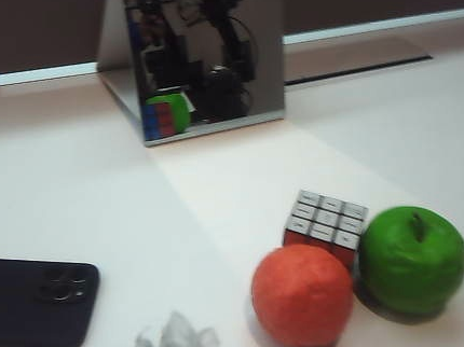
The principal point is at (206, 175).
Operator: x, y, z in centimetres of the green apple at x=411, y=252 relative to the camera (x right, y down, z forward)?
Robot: 15.0, 5.6, 36.0
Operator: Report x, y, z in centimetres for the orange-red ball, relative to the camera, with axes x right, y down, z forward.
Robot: 6.4, 7.5, 32.9
